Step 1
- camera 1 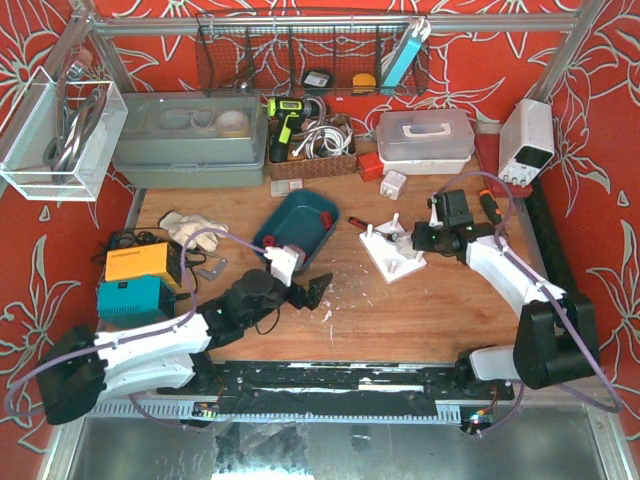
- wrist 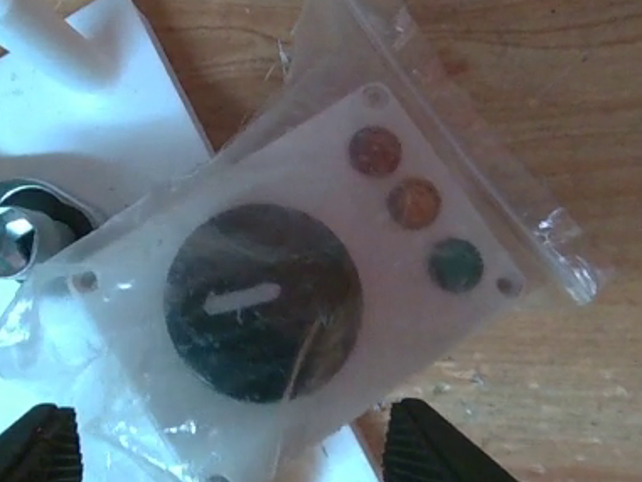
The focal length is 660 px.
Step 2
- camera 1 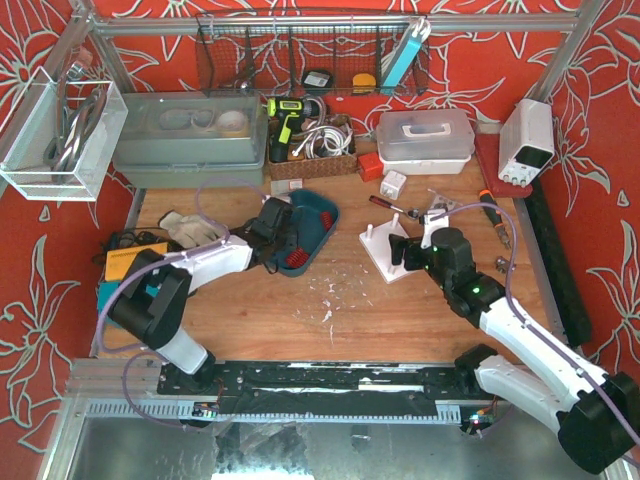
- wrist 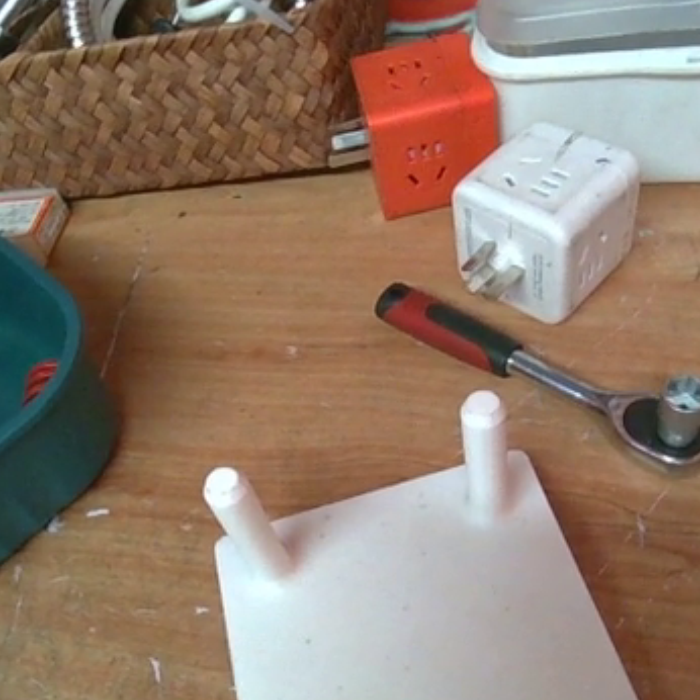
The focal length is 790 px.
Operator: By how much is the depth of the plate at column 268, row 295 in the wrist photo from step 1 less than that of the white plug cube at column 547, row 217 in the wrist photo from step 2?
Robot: 7.3 inches
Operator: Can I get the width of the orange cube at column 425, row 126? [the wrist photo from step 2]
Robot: 2.4 inches
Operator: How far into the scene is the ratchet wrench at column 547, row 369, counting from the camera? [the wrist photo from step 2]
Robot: 12.4 inches
